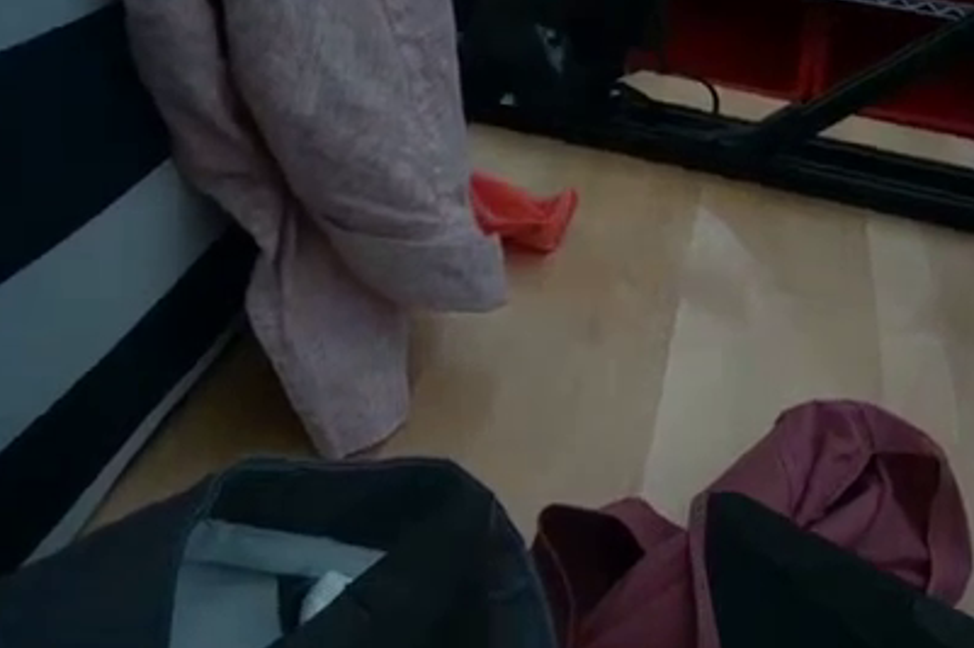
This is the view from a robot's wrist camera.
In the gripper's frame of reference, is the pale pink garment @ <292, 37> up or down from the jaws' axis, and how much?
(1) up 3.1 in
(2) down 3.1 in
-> 1
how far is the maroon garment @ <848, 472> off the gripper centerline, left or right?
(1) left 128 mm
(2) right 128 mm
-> 2
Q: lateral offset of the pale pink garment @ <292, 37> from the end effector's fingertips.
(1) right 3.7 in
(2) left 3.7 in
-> 2
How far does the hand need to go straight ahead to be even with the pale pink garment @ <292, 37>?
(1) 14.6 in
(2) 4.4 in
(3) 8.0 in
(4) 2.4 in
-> 3
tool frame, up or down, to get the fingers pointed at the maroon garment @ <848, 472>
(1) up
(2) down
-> 2
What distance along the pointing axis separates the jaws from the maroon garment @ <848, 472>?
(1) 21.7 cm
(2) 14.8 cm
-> 1
